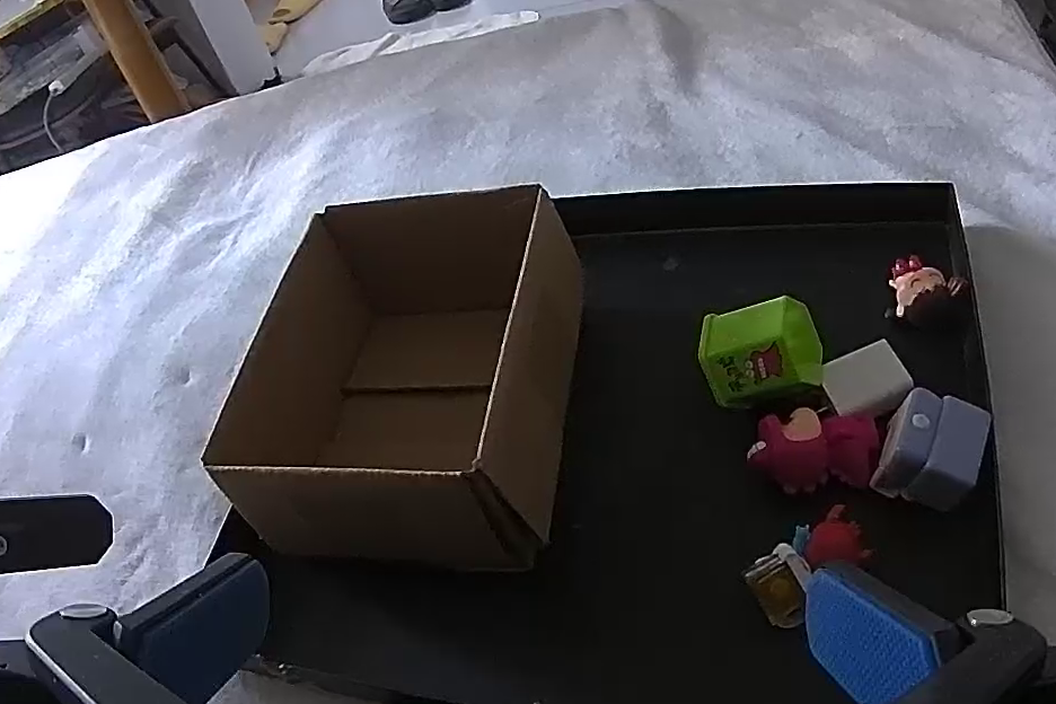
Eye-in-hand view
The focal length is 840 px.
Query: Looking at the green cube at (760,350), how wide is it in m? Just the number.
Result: 0.059
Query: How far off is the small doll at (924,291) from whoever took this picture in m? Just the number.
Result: 0.403
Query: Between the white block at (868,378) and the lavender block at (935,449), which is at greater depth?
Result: white block
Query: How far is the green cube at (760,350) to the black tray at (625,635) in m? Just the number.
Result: 0.144
